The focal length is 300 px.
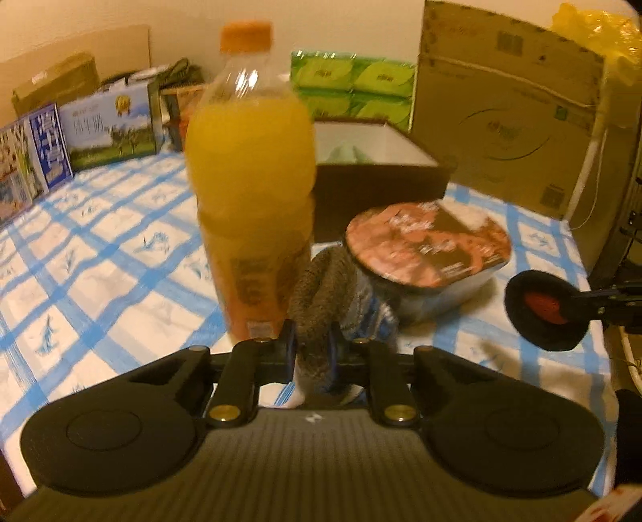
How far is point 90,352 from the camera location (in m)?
0.246

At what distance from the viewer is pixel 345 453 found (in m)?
0.048

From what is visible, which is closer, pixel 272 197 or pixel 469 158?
pixel 272 197

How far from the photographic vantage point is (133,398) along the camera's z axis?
0.058m

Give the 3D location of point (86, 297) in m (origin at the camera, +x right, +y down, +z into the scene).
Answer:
(-0.292, 0.057, 0.304)

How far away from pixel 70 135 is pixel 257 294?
77.9cm

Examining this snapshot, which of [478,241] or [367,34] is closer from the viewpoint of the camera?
[478,241]

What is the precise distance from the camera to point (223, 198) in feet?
0.549

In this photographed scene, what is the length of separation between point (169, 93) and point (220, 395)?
0.758 metres

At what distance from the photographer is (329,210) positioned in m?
0.377

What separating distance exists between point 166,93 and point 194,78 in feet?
2.649

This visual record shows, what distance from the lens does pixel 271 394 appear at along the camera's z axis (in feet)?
0.782

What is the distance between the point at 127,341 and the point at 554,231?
2.439ft

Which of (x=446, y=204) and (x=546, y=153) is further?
(x=546, y=153)

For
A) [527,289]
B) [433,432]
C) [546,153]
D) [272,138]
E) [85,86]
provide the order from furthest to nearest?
[85,86] > [546,153] > [527,289] > [272,138] > [433,432]

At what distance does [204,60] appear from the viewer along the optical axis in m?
1.220

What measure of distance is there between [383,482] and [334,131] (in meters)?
0.582

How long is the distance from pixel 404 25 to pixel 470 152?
0.681 meters

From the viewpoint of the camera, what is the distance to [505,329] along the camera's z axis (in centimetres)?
29.9

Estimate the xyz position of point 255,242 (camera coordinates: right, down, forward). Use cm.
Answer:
(-3.6, -0.7, 18.8)

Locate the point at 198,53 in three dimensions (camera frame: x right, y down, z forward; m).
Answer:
(-0.584, -1.026, 1.203)

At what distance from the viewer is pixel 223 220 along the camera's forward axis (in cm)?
17.9

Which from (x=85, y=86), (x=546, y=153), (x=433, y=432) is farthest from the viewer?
(x=85, y=86)
